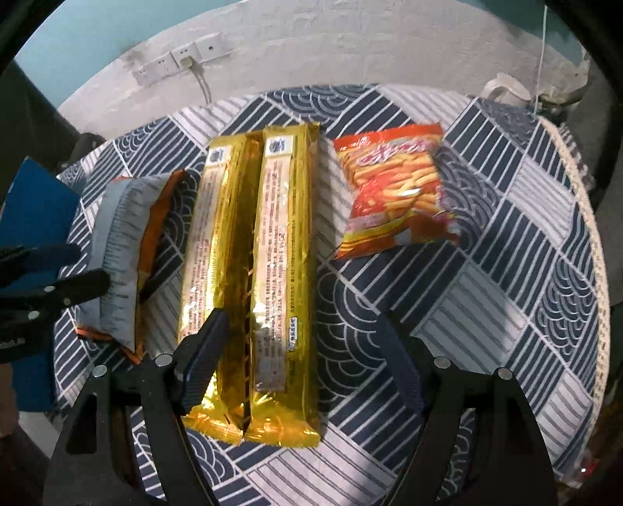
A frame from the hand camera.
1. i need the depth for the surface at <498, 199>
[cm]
14.4 centimetres from the camera.
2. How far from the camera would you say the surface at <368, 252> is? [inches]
About 5.6 inches from the camera.
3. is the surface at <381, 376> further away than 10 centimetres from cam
Yes.
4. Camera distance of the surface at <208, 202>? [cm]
The depth is 14.3 centimetres.
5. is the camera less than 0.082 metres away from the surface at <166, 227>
No.
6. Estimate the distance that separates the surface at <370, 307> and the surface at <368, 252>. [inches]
Close to 1.4 inches.
